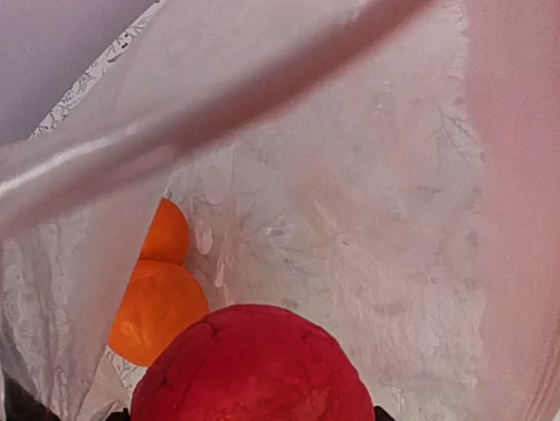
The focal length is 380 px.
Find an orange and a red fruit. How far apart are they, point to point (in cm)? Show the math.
Orange: at (165, 300), depth ≈ 24.0 cm
Red fruit: at (253, 382), depth ≈ 6.7 cm
Gap across the image ≈ 5.3 cm
Depth gap = 24.0 - 6.7 = 17.3 cm
Total distance = √(gap across the image² + depth gap²) = √(5.3² + 17.3²) = 18.1 cm
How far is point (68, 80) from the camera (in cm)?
55.1
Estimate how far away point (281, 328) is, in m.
0.081
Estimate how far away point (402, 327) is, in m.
0.253
